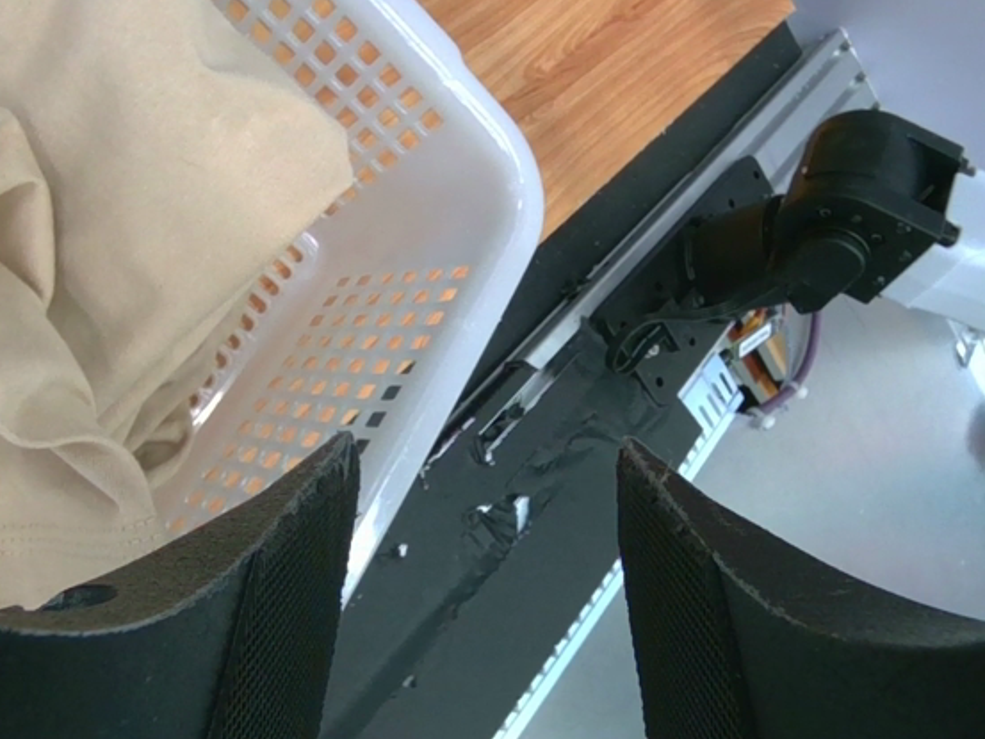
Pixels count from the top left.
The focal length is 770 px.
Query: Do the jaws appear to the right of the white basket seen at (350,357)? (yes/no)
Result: yes
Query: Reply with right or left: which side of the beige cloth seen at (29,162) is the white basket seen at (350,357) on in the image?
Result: right
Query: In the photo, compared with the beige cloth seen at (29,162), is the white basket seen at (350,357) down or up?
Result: down
